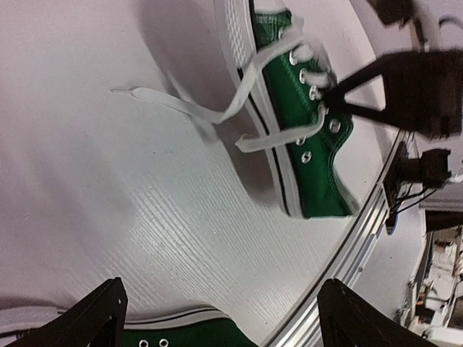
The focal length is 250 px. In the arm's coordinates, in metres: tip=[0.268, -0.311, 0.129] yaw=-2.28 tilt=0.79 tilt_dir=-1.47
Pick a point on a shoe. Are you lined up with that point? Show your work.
Shoe: pixel (278, 66)
Where the gripper would land if lowered straight down: (142, 240)
Gap right in the image ≈ 0.072 m
Gap up in the image ≈ 0.137 m
Image right, in the arm's axes = (cos(yaw), sin(yaw)) = (cos(-2.28), sin(-2.28)) = (-0.651, -0.759)
Image up, in the arm's axes = (-sin(yaw), cos(yaw)) = (0.759, -0.651)
Move = gap right × image right + gap up × image up = 0.072 × (-0.651, -0.759) + 0.137 × (0.759, -0.651) = (0.057, -0.144) m
Target = tip + move = (0.268, -0.311) + (0.057, -0.144) = (0.325, -0.455) m
Distance to move = √(0.057² + (-0.144)²) = 0.155 m
Lined up (within 0.02 m)? 0.155 ≥ 0.02, so no
